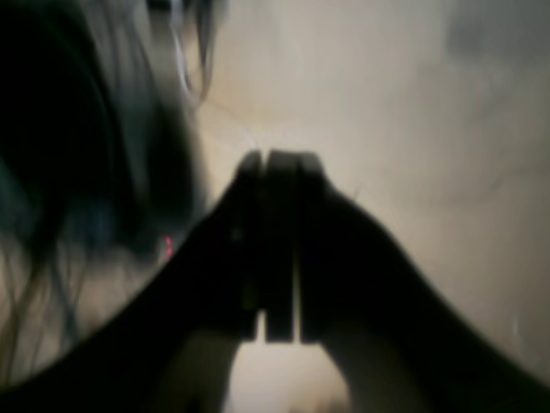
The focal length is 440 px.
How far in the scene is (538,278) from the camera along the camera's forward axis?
193 millimetres

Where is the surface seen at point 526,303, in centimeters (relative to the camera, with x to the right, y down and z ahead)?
(11.6, 4.5, 20.1)

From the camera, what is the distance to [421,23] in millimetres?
148

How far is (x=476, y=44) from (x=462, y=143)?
0.118ft

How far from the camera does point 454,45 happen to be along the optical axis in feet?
0.492

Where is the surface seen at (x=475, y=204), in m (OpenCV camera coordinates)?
(0.082, -0.001, 0.180)

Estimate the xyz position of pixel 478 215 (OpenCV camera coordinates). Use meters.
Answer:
(0.085, 0.004, 0.182)

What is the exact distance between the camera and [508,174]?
0.563 feet

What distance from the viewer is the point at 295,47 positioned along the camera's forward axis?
0.158 meters

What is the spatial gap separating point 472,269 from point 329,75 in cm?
10.8

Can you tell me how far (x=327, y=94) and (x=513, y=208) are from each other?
0.294 ft

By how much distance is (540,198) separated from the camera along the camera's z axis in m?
0.175

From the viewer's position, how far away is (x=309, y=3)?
0.489ft

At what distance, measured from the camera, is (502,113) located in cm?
16.0

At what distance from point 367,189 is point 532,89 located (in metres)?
0.069

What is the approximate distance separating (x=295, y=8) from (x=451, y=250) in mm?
119

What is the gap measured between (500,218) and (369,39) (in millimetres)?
92

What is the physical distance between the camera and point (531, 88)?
154 millimetres
